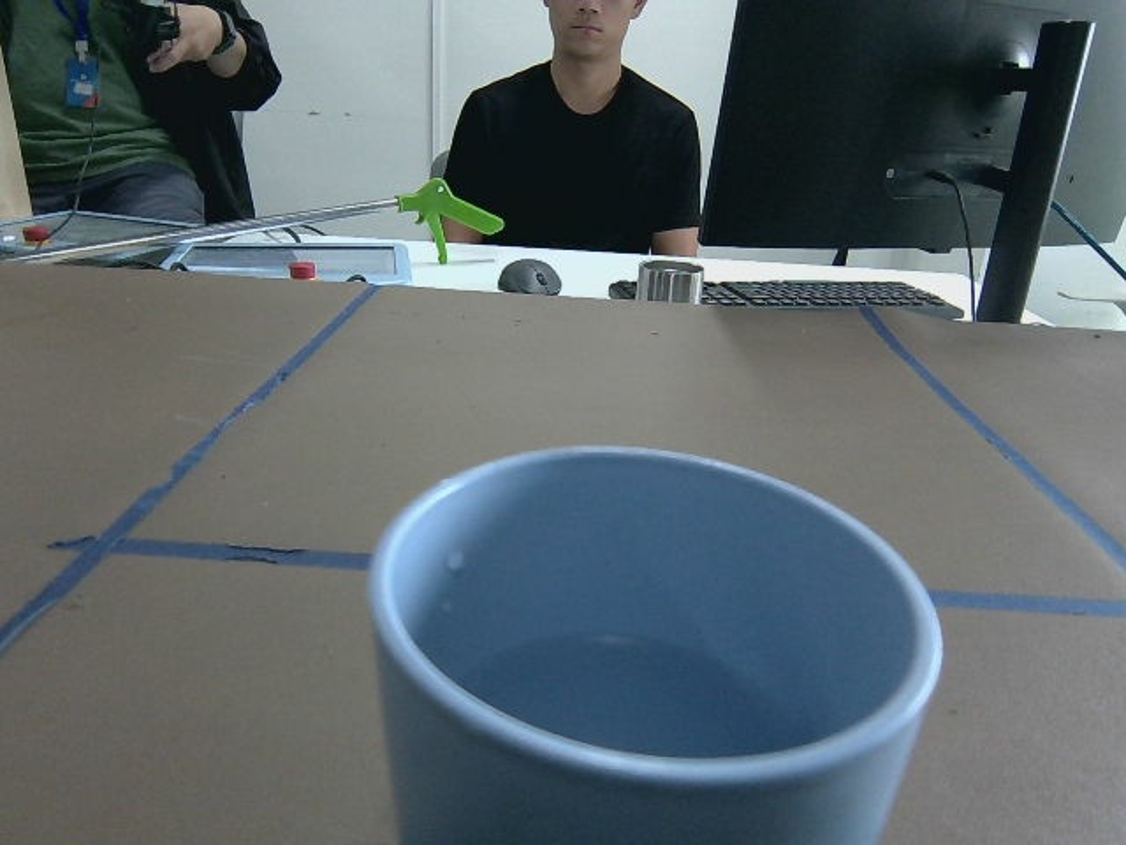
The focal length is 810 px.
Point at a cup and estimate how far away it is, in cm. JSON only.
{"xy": [646, 646], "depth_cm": 16.1}
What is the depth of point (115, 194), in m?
1.461
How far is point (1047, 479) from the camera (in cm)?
40.3
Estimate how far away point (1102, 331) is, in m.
0.665
